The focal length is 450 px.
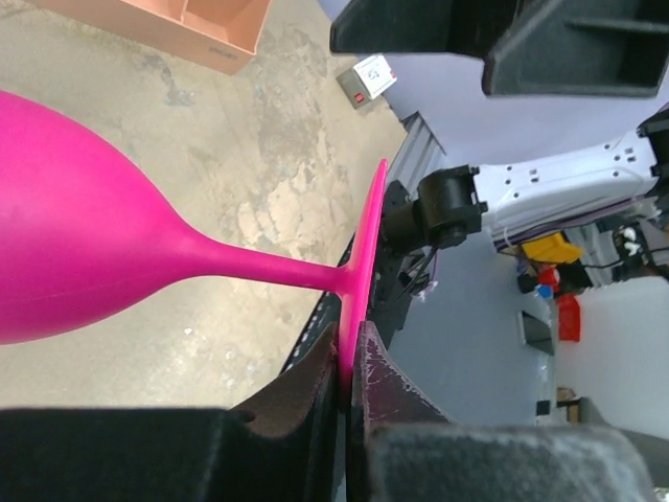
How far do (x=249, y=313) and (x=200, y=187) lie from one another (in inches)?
5.04

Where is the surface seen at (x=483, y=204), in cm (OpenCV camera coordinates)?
(17.0, -5.3, 49.9)

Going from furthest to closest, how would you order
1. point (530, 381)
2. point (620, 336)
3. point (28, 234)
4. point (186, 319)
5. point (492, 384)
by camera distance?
1. point (620, 336)
2. point (530, 381)
3. point (492, 384)
4. point (186, 319)
5. point (28, 234)

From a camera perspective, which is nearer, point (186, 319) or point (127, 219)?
point (127, 219)

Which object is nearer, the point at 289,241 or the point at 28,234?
the point at 28,234

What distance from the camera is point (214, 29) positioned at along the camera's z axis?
0.510 metres

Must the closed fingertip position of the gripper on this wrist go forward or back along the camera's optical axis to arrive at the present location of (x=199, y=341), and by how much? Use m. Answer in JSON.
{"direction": "forward", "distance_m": 0.245}

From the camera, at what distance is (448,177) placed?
1.704ft

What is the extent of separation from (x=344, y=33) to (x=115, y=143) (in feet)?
0.869

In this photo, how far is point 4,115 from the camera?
12.4 centimetres

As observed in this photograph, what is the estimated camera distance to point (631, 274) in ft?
4.356

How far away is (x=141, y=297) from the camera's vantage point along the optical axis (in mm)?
140

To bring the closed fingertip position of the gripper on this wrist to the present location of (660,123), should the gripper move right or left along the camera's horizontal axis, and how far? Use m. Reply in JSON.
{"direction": "right", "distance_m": 0.349}

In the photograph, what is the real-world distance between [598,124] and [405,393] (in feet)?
2.486

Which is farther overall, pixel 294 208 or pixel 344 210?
pixel 344 210

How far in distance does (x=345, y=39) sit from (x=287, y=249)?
0.307 meters

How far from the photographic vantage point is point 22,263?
11.8 cm

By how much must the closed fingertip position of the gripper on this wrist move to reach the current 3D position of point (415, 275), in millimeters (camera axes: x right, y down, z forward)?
(108, 8, 477)

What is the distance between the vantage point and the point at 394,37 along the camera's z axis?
223 mm

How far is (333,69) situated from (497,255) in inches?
18.58

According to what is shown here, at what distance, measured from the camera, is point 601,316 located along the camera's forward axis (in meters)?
2.896

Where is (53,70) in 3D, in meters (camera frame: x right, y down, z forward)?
(-0.221, -0.143, 0.377)

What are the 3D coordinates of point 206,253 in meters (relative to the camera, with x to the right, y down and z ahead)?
(-0.037, 0.001, 0.136)

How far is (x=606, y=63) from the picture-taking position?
162 mm

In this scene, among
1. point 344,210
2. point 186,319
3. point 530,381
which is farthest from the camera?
point 530,381

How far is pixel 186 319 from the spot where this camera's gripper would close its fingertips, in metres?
0.278

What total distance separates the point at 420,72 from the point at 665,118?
0.405 m
